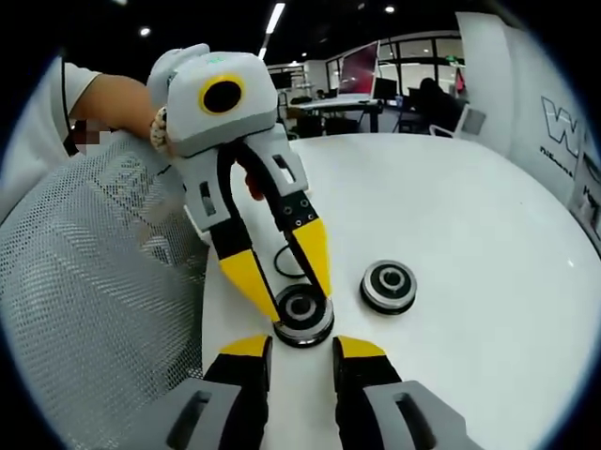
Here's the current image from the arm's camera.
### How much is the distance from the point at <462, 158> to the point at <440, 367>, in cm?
57.2

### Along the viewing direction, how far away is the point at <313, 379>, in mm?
103

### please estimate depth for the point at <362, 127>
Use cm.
185.5

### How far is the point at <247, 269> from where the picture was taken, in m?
0.111

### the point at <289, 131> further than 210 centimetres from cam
Yes.

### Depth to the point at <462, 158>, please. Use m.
0.398

